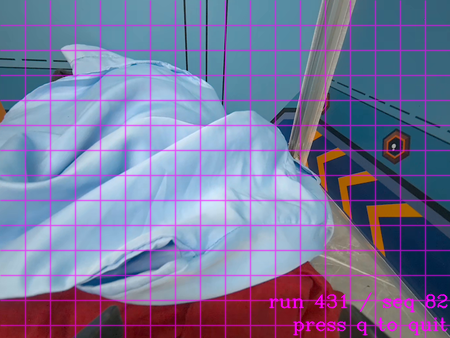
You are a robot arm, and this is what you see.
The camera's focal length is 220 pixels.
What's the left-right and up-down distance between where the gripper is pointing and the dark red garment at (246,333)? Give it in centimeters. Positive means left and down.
(-1.3, 6.9)
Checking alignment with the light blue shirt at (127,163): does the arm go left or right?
left
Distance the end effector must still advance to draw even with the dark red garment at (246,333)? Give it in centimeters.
3.6
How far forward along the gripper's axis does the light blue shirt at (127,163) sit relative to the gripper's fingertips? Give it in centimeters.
9.6
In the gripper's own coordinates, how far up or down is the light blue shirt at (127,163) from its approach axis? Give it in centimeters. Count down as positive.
-3.0
